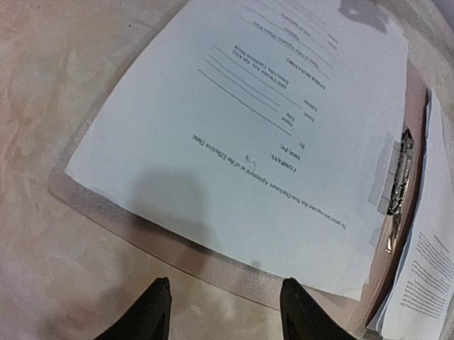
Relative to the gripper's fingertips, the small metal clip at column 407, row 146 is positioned 177 mm to the right, 24 mm up and 118 mm forward.
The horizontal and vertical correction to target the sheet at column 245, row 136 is 11 mm to the right and 43 mm up.
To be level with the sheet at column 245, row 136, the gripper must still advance 75 mm.
